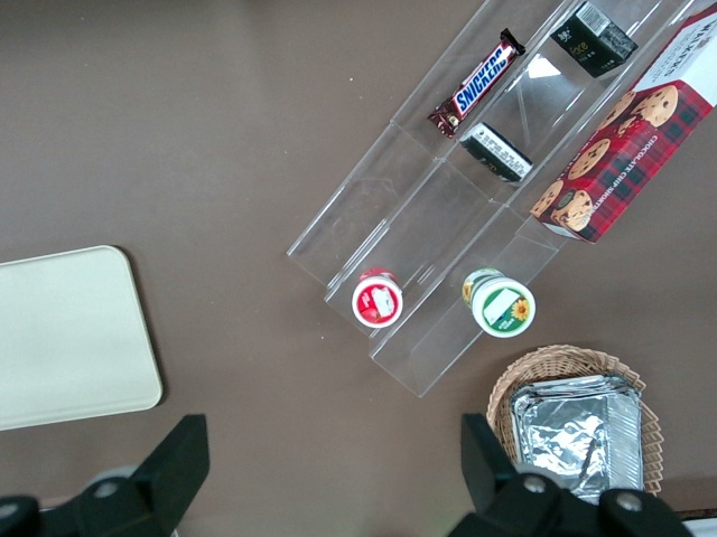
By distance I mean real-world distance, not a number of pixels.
Q1. How far is it from the spot at column 219, row 322 over to the spot at column 204, row 170?
A1. It's about 22.0 cm.

Q2. camera to the spot at column 156, row 443 longer than camera to the spot at column 512, row 110? (yes/no)
A2. Yes

Q3. Camera distance of the spot at column 219, row 322?
A3. The spot at column 219, row 322 sits about 65.7 cm away.

Q4. quick q: the spot at column 342, row 186 under 100 cm from the cam? (yes/no)
A4. Yes

